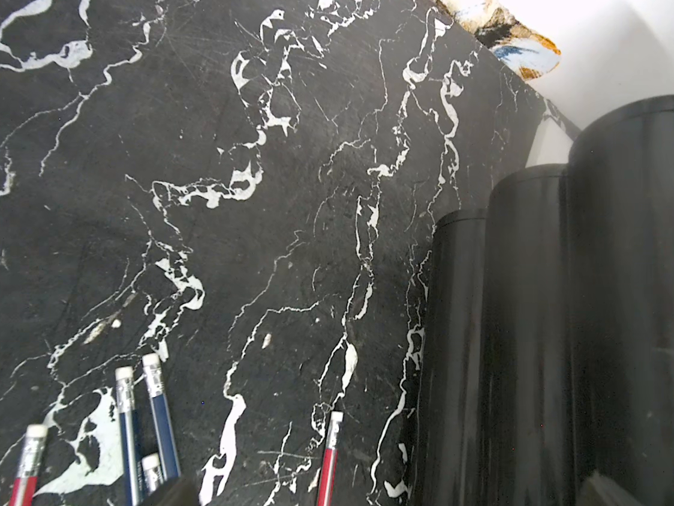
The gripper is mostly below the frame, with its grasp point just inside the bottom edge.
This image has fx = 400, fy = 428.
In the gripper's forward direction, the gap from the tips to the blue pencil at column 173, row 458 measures seventy-two millimetres.
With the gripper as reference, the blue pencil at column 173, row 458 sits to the left.
